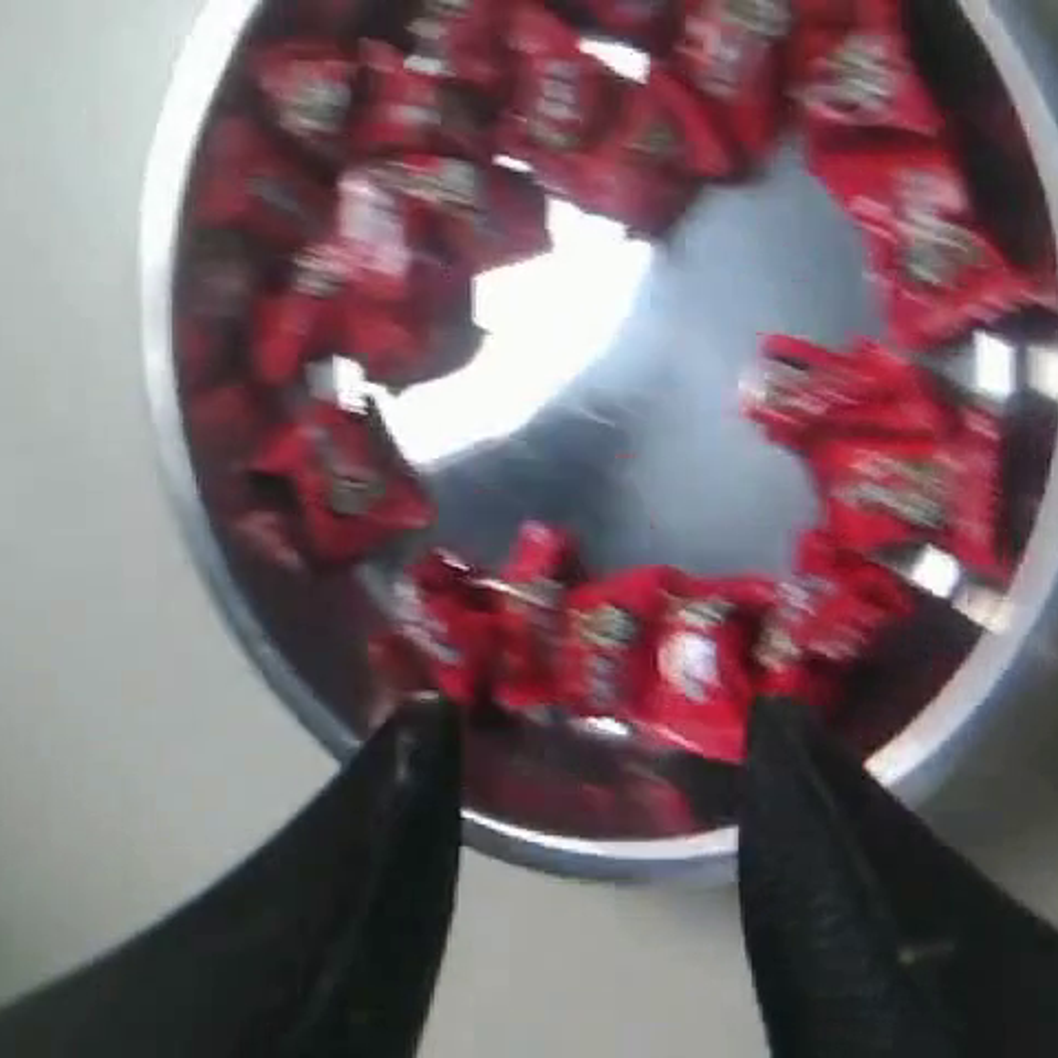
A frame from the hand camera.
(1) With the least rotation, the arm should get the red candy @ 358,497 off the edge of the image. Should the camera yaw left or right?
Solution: Right.
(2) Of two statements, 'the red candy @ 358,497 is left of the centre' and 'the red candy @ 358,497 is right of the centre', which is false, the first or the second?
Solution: The second.
